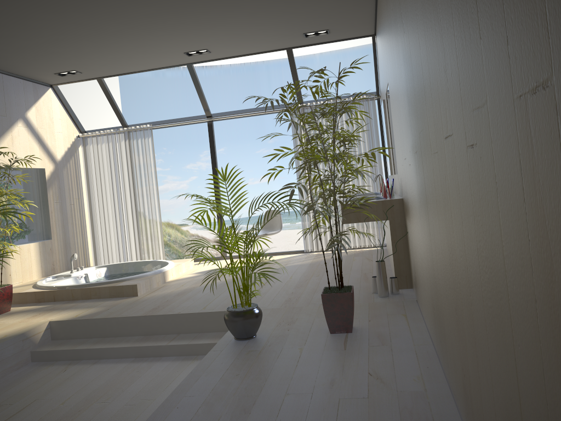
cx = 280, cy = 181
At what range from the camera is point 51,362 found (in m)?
4.01

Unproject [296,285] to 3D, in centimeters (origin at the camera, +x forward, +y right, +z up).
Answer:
(475, 16, -102)

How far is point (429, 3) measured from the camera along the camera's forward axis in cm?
163

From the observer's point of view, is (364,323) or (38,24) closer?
(364,323)

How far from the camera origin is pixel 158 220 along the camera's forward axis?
284 inches

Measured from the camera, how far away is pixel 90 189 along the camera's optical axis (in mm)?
7395

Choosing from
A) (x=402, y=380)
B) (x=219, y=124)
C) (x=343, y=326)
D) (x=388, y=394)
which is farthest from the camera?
(x=219, y=124)

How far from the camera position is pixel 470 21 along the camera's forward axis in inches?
43.0

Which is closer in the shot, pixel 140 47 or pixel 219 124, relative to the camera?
pixel 140 47

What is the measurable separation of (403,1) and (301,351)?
2023mm

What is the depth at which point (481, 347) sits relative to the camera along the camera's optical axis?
1.36 meters

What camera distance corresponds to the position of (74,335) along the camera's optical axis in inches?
169

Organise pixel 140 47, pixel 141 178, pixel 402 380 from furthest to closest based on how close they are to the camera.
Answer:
pixel 141 178 > pixel 140 47 > pixel 402 380

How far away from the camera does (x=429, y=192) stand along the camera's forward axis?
2193mm

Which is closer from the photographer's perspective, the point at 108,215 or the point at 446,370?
the point at 446,370

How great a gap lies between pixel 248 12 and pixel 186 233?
42.1ft

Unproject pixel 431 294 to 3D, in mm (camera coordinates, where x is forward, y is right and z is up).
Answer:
(2568, 802, -597)

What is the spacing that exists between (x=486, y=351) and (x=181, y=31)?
4728 mm

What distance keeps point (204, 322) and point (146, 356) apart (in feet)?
1.73

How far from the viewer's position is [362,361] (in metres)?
2.61

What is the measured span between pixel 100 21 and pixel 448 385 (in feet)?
14.2

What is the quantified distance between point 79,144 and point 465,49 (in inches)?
284

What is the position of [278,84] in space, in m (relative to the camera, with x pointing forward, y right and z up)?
(17.37, -0.09, 3.48)
